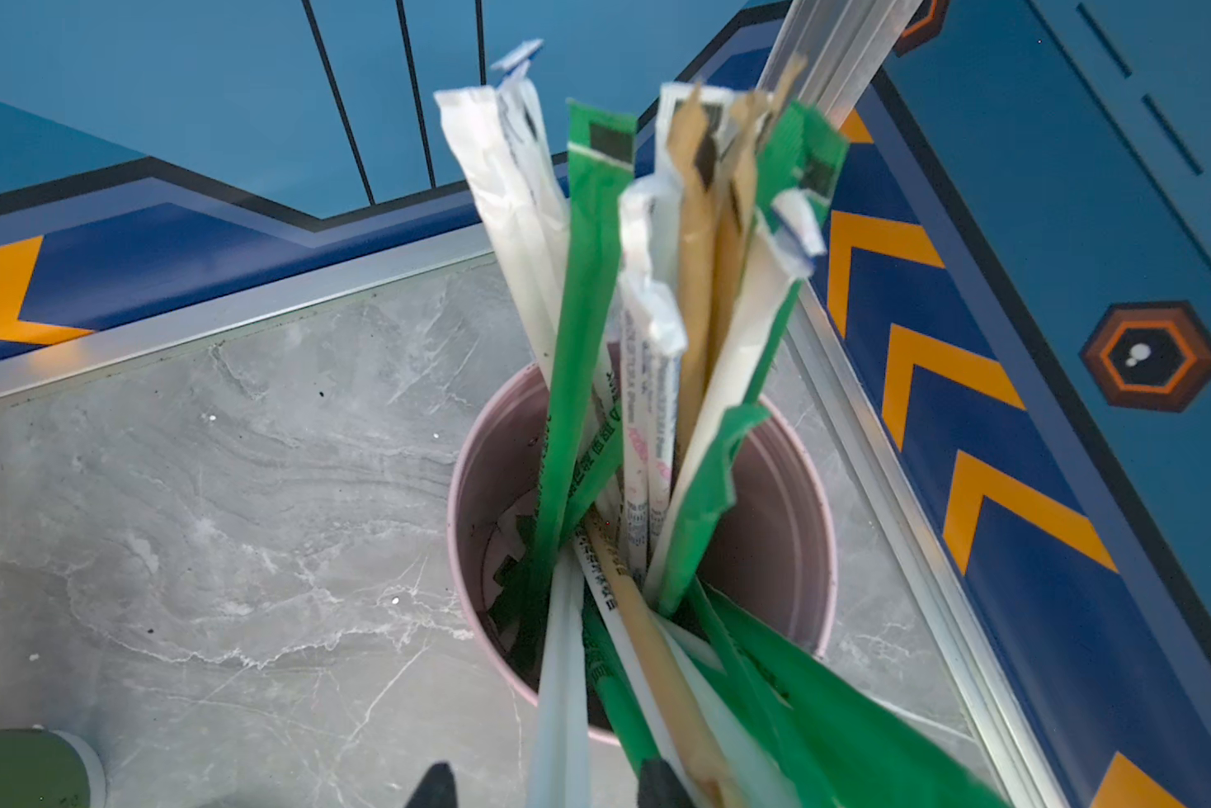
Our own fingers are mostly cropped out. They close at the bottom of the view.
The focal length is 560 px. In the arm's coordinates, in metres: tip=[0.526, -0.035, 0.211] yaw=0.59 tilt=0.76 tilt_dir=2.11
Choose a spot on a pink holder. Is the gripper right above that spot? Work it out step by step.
Pink holder: at (778, 522)
Spot straight below the gripper: (550, 779)
Error right in the image ~ 0.071 m
Error up in the image ~ 0.058 m
Image right, in the arm's axes = (cos(yaw), sin(yaw)) = (cos(0.59), sin(0.59)) = (0.831, 0.556)
Image up, in the arm's axes = (-sin(yaw), cos(yaw)) = (-0.556, 0.831)
Move = error right * image right + error up * image up = 0.071 * (0.831, 0.556) + 0.058 * (-0.556, 0.831) = (0.027, 0.088) m
Target = tip + move = (0.526, -0.035) + (0.027, 0.088) = (0.553, 0.053) m
Distance to move = sqrt(0.027**2 + 0.088**2) = 0.092 m
Lined up (within 0.02 m)? 0.092 >= 0.02, so no
